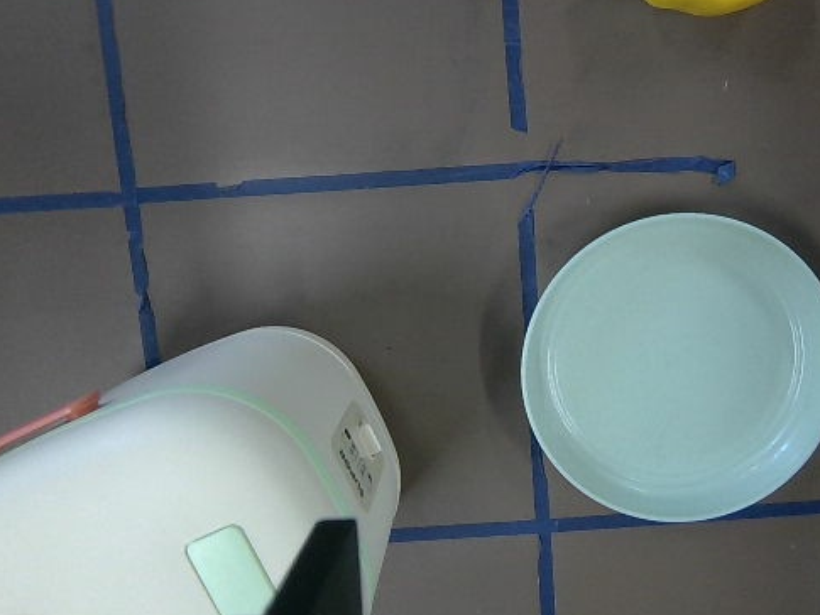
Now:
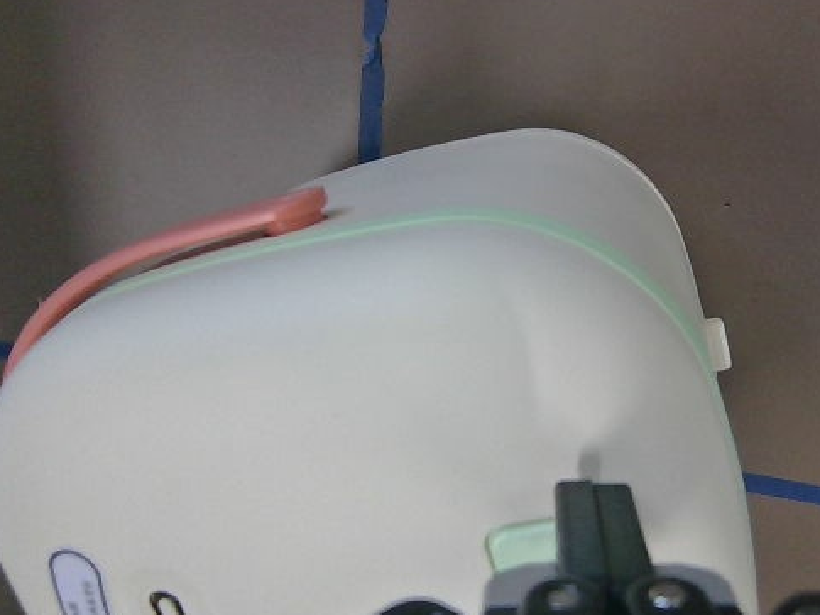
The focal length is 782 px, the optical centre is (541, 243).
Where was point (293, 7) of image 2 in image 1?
[87, 284]
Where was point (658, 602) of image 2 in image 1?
on the gripper
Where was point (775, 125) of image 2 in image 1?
[403, 295]
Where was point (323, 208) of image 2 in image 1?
[100, 401]
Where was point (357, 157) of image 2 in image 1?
[145, 367]
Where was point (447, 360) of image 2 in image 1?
[146, 464]
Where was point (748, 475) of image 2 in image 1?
[459, 526]
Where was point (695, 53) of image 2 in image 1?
[344, 263]
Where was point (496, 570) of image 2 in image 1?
[192, 567]
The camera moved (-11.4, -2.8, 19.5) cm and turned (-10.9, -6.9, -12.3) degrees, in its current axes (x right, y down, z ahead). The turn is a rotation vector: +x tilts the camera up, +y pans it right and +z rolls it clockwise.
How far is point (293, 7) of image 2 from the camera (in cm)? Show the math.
Match in image 1: (87, 284)
Lens distortion: small
With the camera's turn undone = (87, 284) rotated by (10.9, 6.9, 12.3) degrees = (215, 53)
Shift in x = 215 - 293 = -78 px
Pixels from centre = 215 - 541 = -326 px
Depth = (focal length * move right - pixels from centre * move ahead) / shift = (782 * (-11.4) - (-326) * 19.5) / (-78) = (-8914.8 - (-6357)) / (-78) = -2557.8 / (-78) = 32.8 cm
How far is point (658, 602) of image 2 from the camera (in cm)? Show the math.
Match in image 1: it moves with the camera, so can't triangulate
Depth ~ 11.1 cm
